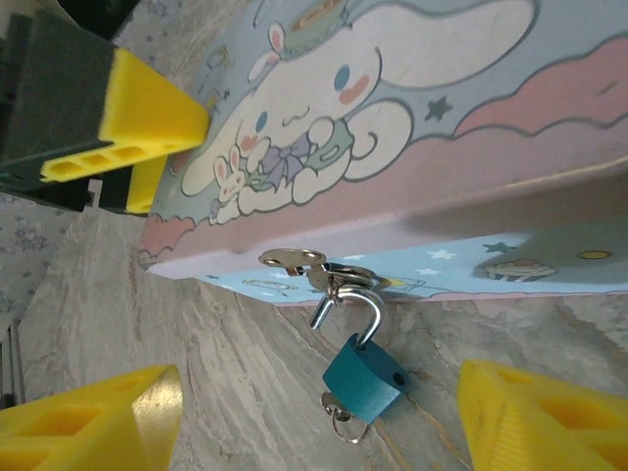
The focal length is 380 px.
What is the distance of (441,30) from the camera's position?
0.084 metres

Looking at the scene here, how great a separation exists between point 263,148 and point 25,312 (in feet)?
2.431

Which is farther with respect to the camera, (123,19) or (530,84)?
(123,19)

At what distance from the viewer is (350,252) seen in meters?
0.097

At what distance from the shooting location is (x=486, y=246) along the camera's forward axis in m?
0.082

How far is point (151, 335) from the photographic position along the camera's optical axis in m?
0.285

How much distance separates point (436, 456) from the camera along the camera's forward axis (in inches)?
4.84

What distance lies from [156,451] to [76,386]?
0.340 metres

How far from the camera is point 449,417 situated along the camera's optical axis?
0.408 feet

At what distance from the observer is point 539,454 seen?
62 millimetres

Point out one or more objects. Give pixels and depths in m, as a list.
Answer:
- teal padlock [364, 379]: 0.123 m
- small silvery key [343, 421]: 0.150 m

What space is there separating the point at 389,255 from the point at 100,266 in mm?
424

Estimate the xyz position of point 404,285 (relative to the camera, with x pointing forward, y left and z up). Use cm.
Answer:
(12.4, -2.9, -1.6)

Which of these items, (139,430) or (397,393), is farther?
(397,393)

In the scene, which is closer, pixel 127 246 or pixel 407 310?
pixel 407 310

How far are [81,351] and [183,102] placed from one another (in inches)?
12.98

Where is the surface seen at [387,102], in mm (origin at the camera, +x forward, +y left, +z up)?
(88, -16, 31)

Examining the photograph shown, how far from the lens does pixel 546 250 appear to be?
0.081 meters
